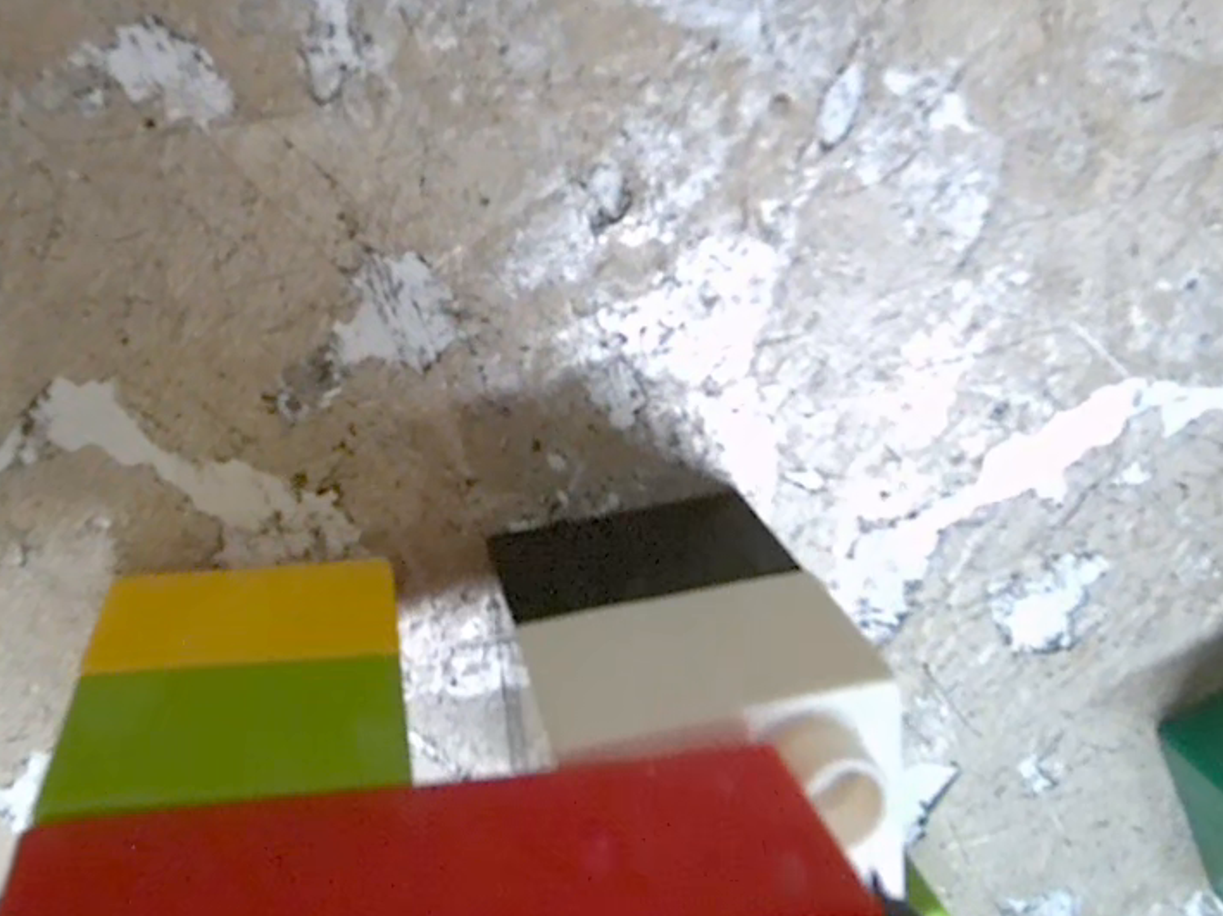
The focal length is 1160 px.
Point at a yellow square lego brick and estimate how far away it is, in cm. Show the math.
Position in the image: (219, 614)
Endpoints: (98, 625), (394, 608)
Size in pixels = sqrt((394 - 98)^2 + (625 - 608)^2) = 296 px
Physical size ≈ 3.1 cm
Depth = focal length * physical size / size in pixels = 1160 * 3.1 / 296 = 12.1 cm
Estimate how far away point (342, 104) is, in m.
0.12
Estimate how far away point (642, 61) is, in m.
0.13
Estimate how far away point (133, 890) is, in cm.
8.4
